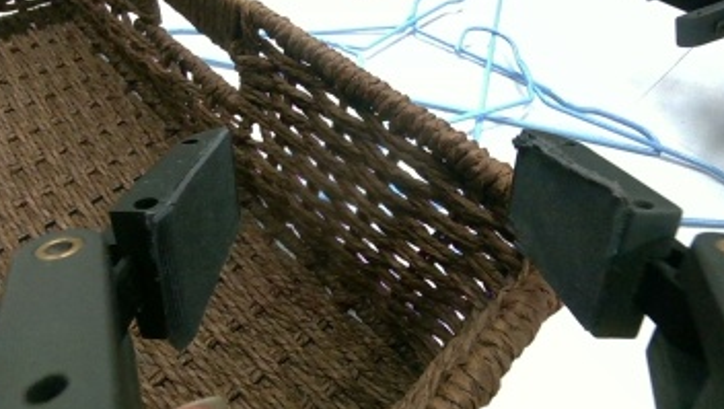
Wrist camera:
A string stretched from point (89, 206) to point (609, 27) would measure 48.9 centimetres.
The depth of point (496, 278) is 14.1 centimetres.
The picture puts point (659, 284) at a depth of 7.5 centimetres.
